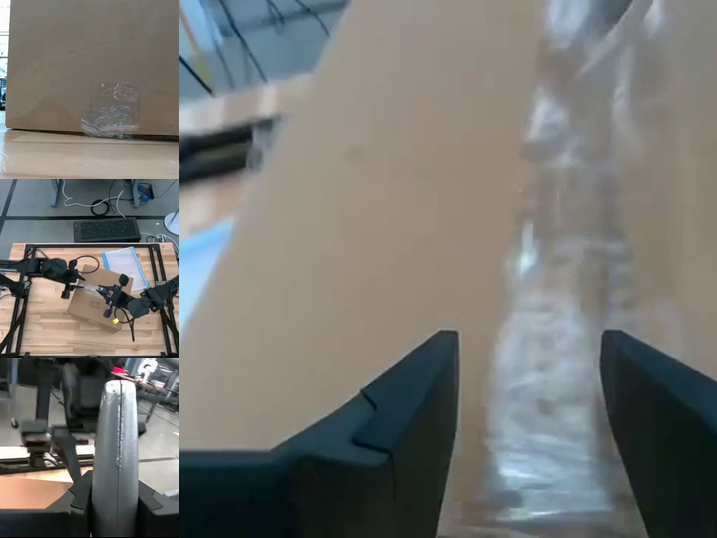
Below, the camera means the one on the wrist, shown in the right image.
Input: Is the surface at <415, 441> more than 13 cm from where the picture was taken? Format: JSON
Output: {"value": false}
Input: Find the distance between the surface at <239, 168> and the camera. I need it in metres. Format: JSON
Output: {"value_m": 0.656}
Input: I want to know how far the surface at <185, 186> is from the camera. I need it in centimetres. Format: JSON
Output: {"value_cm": 66.1}
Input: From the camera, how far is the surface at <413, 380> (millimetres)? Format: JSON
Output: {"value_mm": 80}
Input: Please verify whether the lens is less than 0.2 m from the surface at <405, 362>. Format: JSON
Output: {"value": true}
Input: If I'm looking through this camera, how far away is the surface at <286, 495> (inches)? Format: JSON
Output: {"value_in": 1.4}
